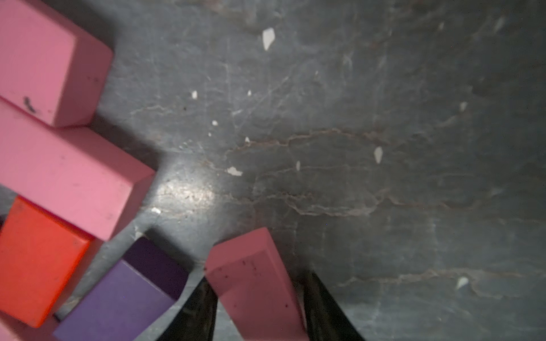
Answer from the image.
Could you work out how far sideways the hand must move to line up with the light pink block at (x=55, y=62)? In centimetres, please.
Around 6.3 cm to the left.

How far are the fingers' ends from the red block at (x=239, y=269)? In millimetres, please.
The red block at (x=239, y=269) is 25 mm away.

